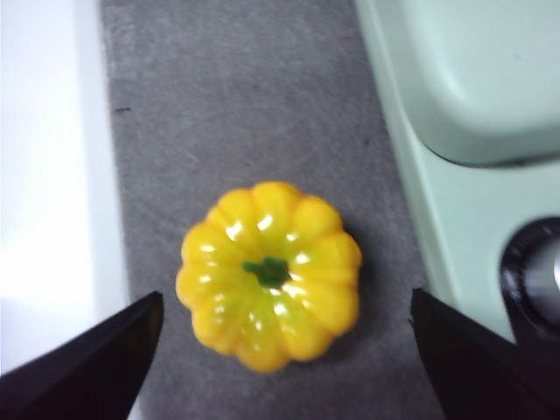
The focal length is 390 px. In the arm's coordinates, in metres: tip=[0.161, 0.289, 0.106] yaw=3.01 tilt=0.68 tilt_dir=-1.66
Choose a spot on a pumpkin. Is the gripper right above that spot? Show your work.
Pumpkin: pixel (269, 276)
Going straight down, the gripper lands at: (291, 309)
Error right in the image ≈ -0.009 m
Error up in the image ≈ 0.013 m
Image right, in the arm's axes = (cos(yaw), sin(yaw)) = (cos(3.01), sin(3.01)) = (-0.991, 0.131)
Image up, in the arm's axes = (-sin(yaw), cos(yaw)) = (-0.131, -0.991)
Move = error right × image right + error up × image up = -0.009 × (-0.991, 0.131) + 0.013 × (-0.131, -0.991) = (0.007, -0.014) m
Target = tip + move = (0.161, 0.289) + (0.007, -0.014) = (0.168, 0.275) m
Distance to move = √(0.007² + (-0.014)²) = 0.016 m
Lined up (within 0.02 m)? 0.016 < 0.02, so yes
